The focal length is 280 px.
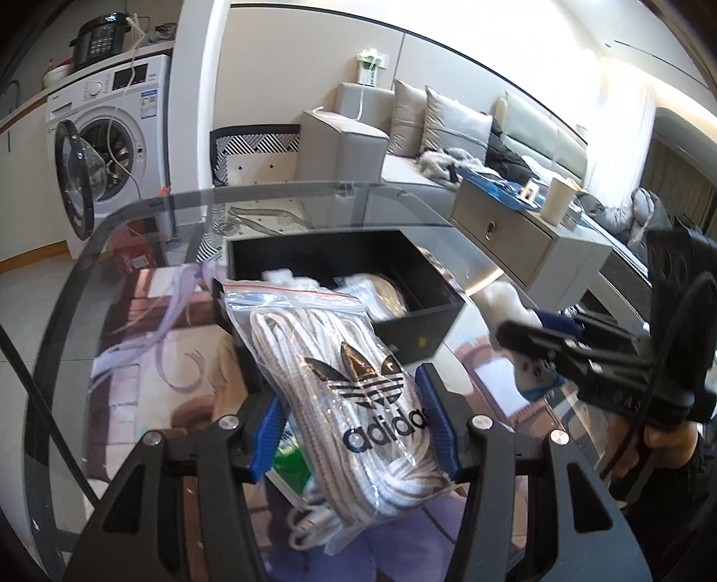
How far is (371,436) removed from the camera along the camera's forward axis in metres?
0.09

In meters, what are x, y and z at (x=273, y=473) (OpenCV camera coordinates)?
(-0.056, 0.117, 0.150)

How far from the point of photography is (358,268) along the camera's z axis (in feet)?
0.98

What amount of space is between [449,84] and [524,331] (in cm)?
200.0

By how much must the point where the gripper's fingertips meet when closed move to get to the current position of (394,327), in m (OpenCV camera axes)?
(0.027, -0.013, 0.064)

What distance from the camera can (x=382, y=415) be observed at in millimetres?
94

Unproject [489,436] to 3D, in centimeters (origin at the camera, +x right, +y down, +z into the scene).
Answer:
(4.0, 4.2, 6.8)

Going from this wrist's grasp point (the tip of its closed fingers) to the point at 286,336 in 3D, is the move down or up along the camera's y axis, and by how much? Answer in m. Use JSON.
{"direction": "up", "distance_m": 0.020}

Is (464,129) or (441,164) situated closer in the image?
(441,164)

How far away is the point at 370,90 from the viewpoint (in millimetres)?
1230

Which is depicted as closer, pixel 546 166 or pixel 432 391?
pixel 432 391

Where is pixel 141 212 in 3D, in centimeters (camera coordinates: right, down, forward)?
(-40.7, -16.1, 38.3)

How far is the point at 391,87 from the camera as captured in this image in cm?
131.7

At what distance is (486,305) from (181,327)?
266mm

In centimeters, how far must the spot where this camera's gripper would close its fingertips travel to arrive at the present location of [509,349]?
10.2

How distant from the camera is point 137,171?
2.426 feet

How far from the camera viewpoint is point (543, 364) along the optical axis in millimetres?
142

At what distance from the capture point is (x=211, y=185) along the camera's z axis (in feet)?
4.31

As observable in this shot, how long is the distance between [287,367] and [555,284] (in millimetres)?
966

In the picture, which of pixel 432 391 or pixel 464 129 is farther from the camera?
pixel 464 129

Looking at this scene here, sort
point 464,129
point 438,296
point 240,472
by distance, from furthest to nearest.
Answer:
point 464,129 → point 438,296 → point 240,472

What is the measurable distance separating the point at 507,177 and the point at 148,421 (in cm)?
187.7

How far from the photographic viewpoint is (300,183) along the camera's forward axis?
1.816 ft

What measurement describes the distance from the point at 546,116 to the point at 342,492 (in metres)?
3.02

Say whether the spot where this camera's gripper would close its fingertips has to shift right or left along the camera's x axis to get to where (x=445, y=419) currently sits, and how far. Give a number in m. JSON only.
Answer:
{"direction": "right", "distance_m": 0.029}

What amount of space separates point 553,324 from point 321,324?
0.17 metres

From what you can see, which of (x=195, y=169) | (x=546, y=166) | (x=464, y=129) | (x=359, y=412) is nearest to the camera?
(x=359, y=412)
